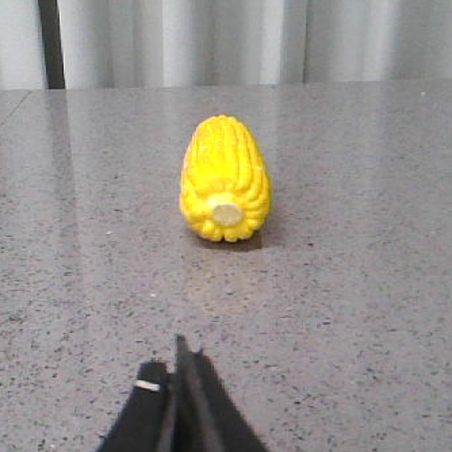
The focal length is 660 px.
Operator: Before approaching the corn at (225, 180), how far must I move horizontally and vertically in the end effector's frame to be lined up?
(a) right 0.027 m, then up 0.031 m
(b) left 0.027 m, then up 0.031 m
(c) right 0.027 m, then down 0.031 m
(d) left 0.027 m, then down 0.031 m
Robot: c
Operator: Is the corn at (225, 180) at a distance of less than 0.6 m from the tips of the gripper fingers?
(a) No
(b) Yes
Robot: b
